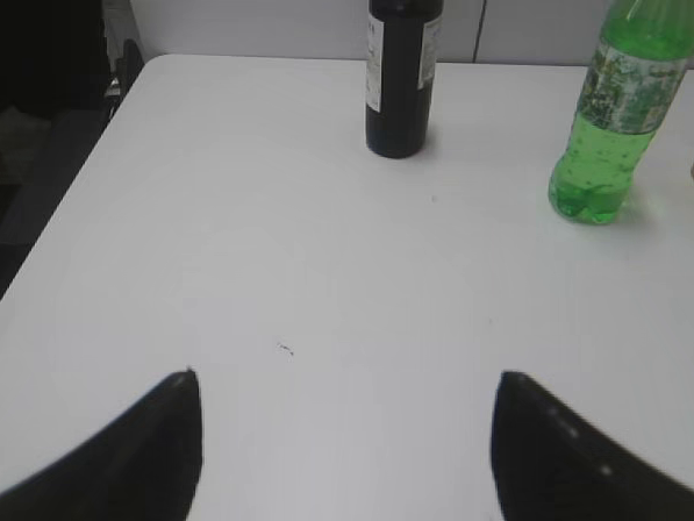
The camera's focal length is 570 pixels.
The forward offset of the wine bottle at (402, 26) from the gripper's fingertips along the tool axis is 36.7 cm.
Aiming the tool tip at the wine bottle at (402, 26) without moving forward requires 4.7 cm to the right and 8.8 cm up.
